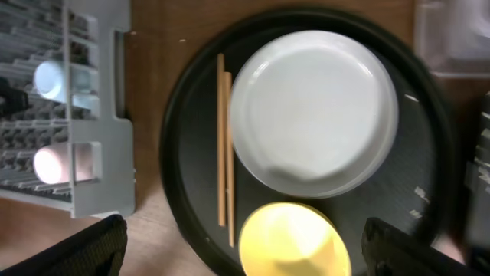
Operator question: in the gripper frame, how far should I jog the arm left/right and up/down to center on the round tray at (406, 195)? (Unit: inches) 6.7 inches to the right / 3.6 inches down.
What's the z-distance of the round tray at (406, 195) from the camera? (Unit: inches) Approximately 10.2 inches.
